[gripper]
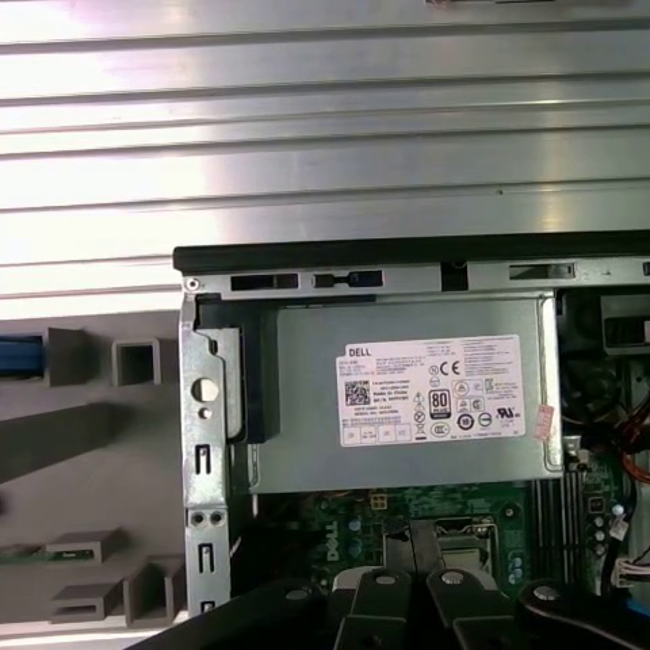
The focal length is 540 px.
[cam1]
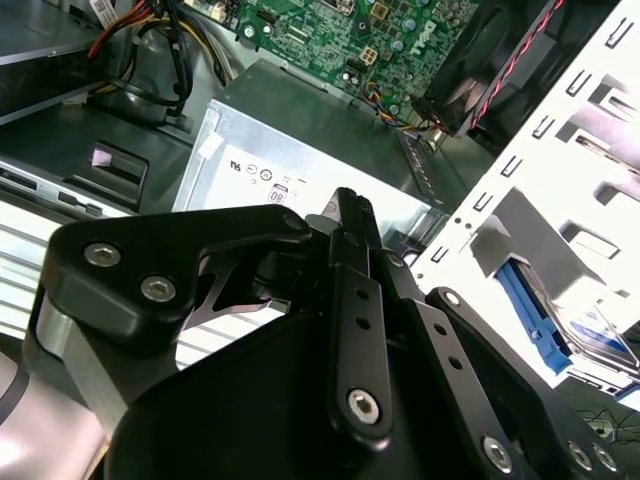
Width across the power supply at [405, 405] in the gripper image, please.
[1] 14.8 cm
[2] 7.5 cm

[2]

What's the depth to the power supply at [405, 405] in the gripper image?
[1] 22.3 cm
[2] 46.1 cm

[1]

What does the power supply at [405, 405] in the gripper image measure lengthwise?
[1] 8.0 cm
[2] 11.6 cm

[2]

